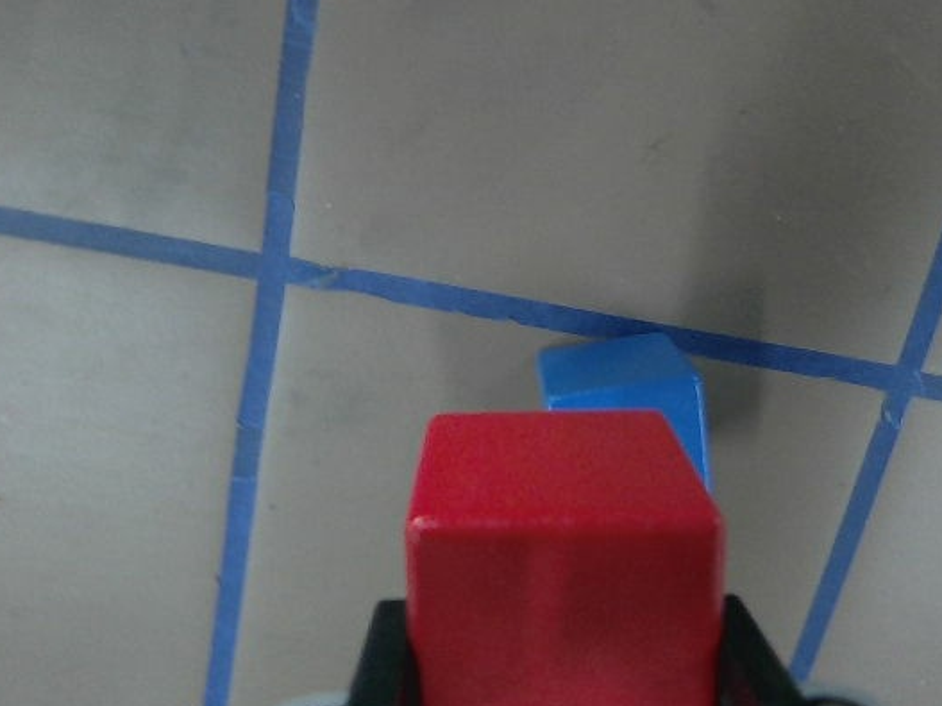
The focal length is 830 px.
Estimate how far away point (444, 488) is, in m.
0.140
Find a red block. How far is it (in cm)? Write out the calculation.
Position in the image: (565, 531)
Edge pixels: (408, 591), (721, 591)
Span in the image = 721 - 408 = 313 px
True span ≈ 5.0 cm
Distance = focal length * true span / span in the image = 830 * 5.0 / 313 = 13.3 cm
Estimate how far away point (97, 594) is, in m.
0.331
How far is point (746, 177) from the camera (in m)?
0.290
